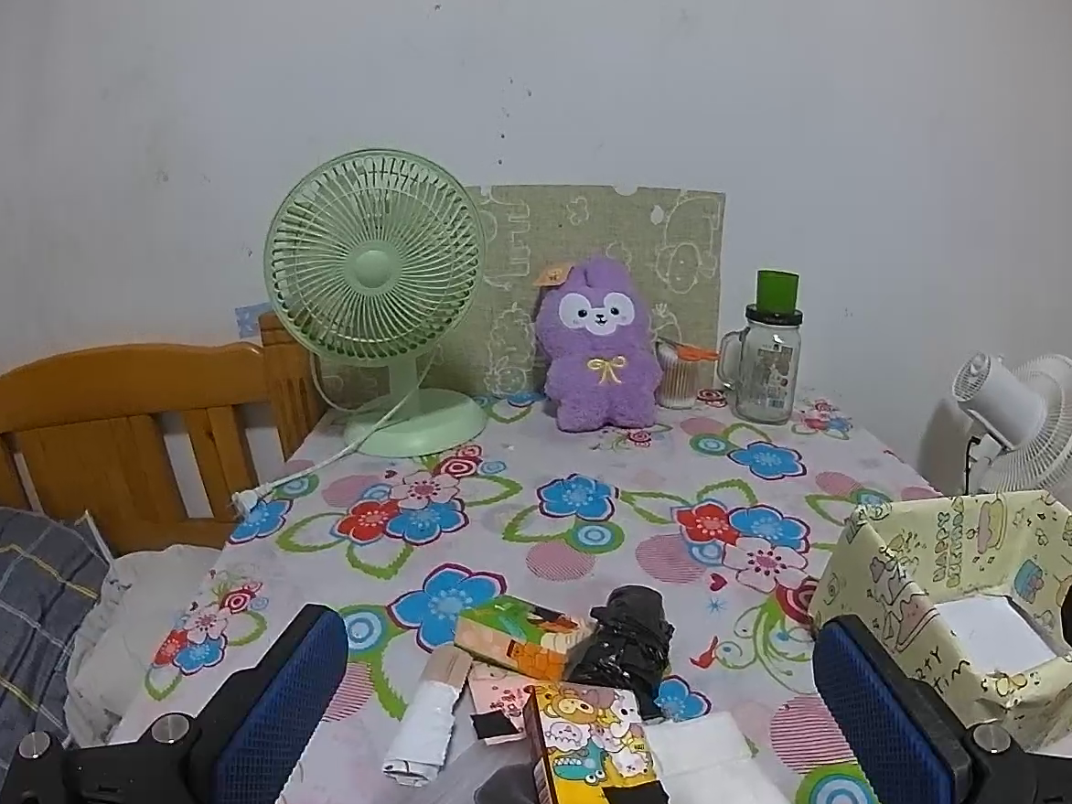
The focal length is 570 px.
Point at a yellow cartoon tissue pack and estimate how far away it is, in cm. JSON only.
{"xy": [594, 762], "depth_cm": 20.5}
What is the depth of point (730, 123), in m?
0.656
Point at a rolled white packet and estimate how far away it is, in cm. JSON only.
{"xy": [423, 729], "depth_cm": 26.2}
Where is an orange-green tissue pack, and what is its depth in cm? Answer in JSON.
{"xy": [521, 633], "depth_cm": 30.8}
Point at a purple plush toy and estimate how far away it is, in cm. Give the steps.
Position in the image: (599, 349)
Edge pixels: (544, 355), (653, 335)
Span in pixels = sqrt((653 - 544)^2 + (355 - 335)^2) = 111 px
Actual span ≈ 13.5 cm
Distance from the camera = focal length * actual span / span in pixels = 570 * 13.5 / 111 = 69.3 cm
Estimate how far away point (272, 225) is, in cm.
44.3
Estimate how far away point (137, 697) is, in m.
0.262
